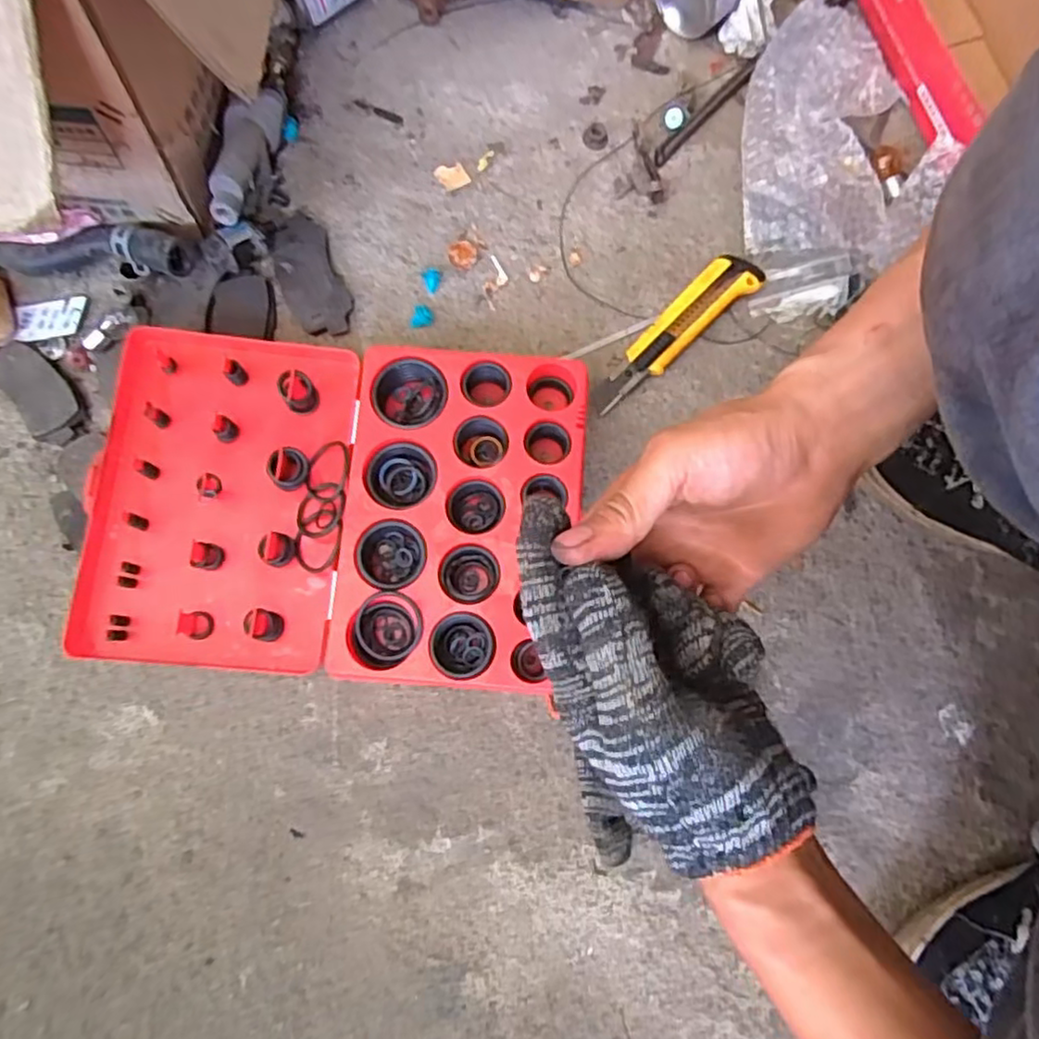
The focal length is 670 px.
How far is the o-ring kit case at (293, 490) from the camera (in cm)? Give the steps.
Opposite edges: (90, 480), (579, 518)
Physical span across the view ~ 34.8 cm
Span in pixels = sqrt((579 - 90)**2 + (518 - 480)**2) = 490 px
Depth = focal length * physical span / span in pixels = 670 * 34.8 / 490 = 47.6 cm
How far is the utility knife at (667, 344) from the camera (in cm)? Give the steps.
Opposite edges: (591, 403), (753, 263)
Physical span across the view ~ 16.5 cm
Span in pixels = sqrt((753 - 591)**2 + (403 - 263)**2) = 214 px
Depth = focal length * physical span / span in pixels = 670 * 16.5 / 214 = 51.7 cm
